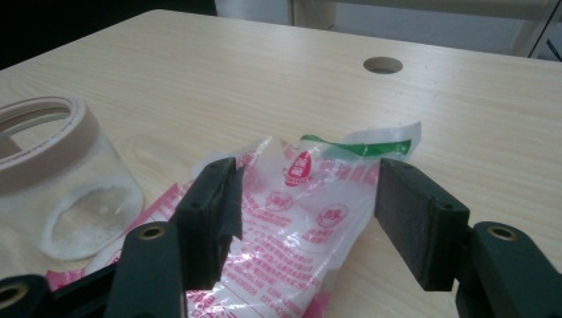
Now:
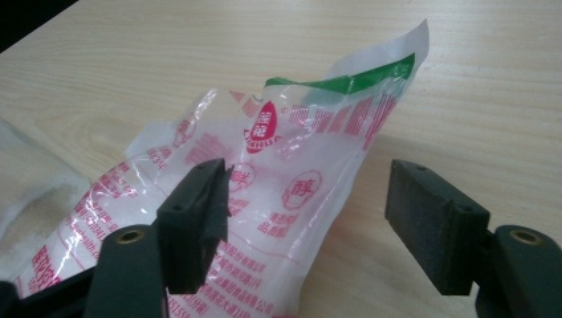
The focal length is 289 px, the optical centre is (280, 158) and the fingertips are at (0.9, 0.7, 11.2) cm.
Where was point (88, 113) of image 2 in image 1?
[131, 129]
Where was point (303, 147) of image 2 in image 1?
[330, 187]
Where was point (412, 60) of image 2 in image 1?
[409, 143]
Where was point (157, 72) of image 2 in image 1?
[194, 106]
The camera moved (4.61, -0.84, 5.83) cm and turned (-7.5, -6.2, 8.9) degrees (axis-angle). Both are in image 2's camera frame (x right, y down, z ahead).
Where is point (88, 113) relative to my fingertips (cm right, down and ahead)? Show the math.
Match in image 1: (131, 129)
Lens distortion: small
With the camera's turn undone = (131, 129) rotated by (7.5, 6.2, -8.9) degrees = (161, 113)
Shift in x = 161 - 88 = 73 px
Pixels from centre = 161 - 280 = -119 px
Depth = (focal length * move right - pixels from centre * move ahead) / shift = (289 * 4.61 - (-119) * 5.83) / 73 = (1332.29 - (-693.77)) / 73 = 2026.06 / 73 = 27.8 cm
Right of the camera: about -18.7 cm
Down from the camera: about -4.4 cm
Offset = (right, down, depth) - fingertips = (-18.7, -4.4, 27.8) - (0.9, 0.7, 11.2) = (-19.6, -5.1, 16.6) cm
Between the fingers? no
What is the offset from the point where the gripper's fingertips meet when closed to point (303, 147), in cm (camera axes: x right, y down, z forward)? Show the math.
Match in image 1: (330, 187)
Lens distortion: small
With the camera's turn undone = (330, 187) rotated by (7.5, 6.2, -8.9) degrees = (364, 139)
Shift in x = 364 - 303 = 61 px
Pixels from centre = 364 - 280 = 84 px
Depth = (focal length * move right - pixels from centre * move ahead) / shift = (289 * 4.61 - 84 * 5.83) / 61 = (1332.29 - 489.72) / 61 = 842.57 / 61 = 13.8 cm
Right of the camera = (x - centre x) * depth / focal length = (303 - 280) * 13.8 / 289 = 1.1 cm
Down from the camera = (y - centre y) * depth / focal length = (147 - 158) * 13.8 / 289 = -0.5 cm
Offset = (right, down, depth) - fingertips = (1.1, -0.5, 13.8) - (0.9, 0.7, 11.2) = (0.2, -1.2, 2.6) cm
Between the fingers? no
